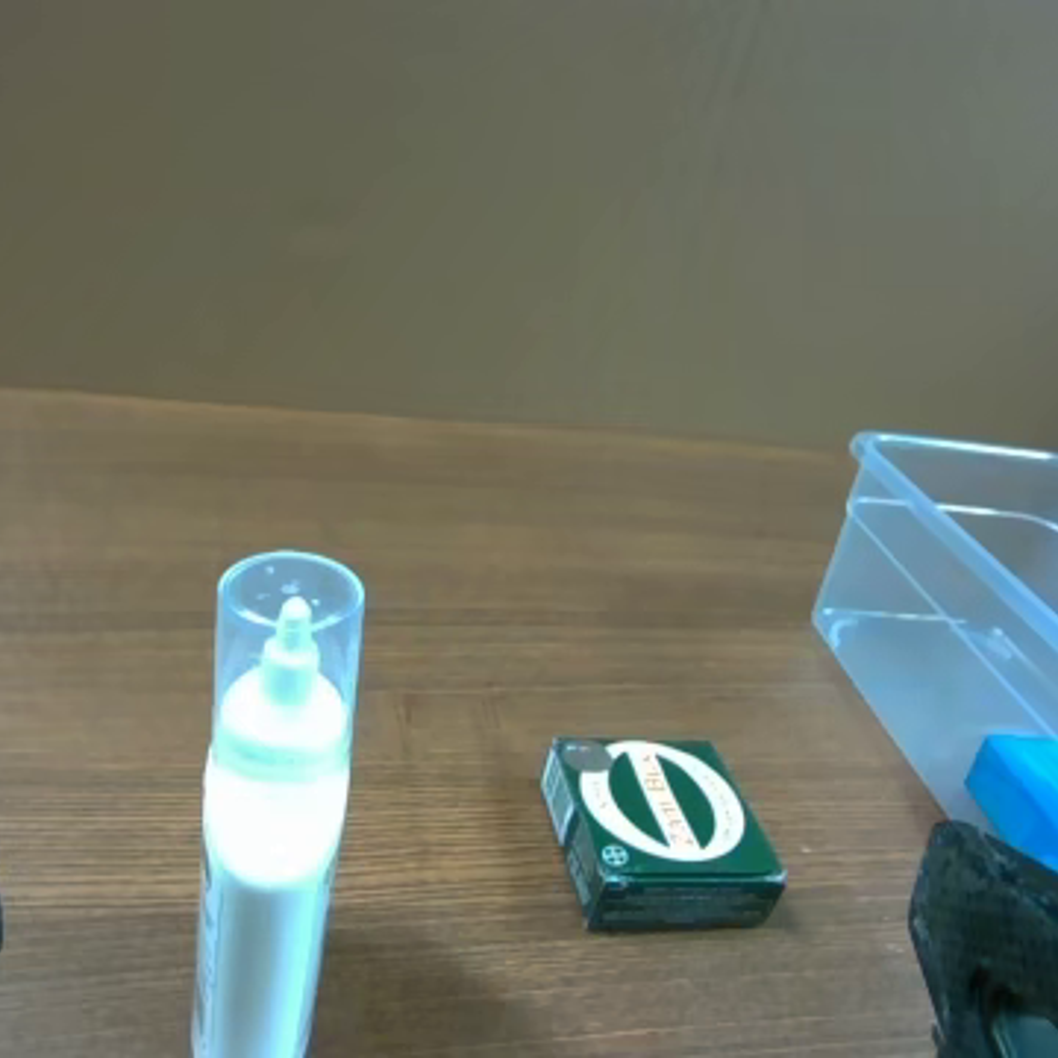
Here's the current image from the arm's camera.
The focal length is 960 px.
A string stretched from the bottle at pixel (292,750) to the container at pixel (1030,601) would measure 27.5 cm.
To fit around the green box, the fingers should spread 6.8 cm.
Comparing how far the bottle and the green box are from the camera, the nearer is the bottle.
